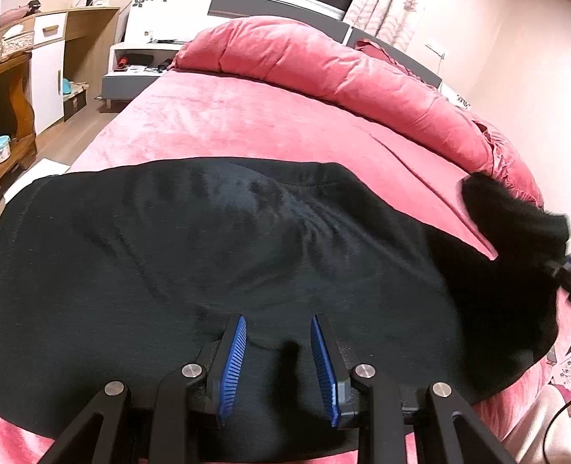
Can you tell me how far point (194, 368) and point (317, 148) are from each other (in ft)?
1.20

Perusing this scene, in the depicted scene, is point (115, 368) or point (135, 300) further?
point (135, 300)

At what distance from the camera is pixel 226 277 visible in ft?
0.52

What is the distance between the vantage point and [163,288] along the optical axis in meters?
0.14

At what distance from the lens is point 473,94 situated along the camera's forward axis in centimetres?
187.8

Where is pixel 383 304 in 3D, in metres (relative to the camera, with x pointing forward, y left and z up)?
(0.181, -0.074, -0.053)

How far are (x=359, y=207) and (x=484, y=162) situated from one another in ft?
2.96

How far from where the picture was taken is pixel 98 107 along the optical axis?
1.29 meters

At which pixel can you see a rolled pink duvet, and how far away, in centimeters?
(347, 78), 60.4 centimeters

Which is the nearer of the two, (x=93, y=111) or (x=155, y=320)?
(x=155, y=320)

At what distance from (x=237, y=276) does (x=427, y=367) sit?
0.15m

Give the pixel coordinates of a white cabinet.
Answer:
[49,69]

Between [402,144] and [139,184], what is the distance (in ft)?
2.13

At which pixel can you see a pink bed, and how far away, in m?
(240, 124), 0.369 m

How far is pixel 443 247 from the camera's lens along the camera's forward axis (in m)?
0.23

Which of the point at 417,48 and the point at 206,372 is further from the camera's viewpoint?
the point at 417,48

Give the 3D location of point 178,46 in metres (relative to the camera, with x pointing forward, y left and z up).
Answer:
(1.195, 0.631, 1.140)

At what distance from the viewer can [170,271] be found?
0.15 m

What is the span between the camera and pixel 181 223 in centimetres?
16.6

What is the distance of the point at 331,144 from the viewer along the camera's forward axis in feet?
1.36
